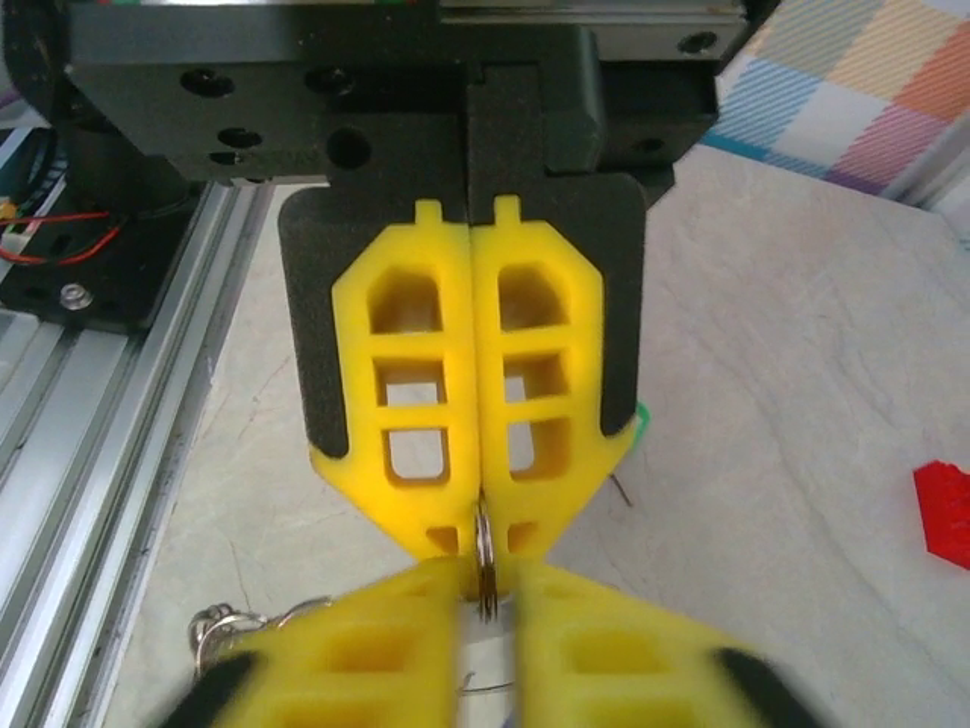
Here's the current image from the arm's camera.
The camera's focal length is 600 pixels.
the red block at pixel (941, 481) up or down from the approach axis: Down.
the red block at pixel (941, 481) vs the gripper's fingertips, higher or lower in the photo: Higher.
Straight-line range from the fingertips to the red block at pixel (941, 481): 17.0 inches.
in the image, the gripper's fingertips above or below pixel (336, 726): Above.
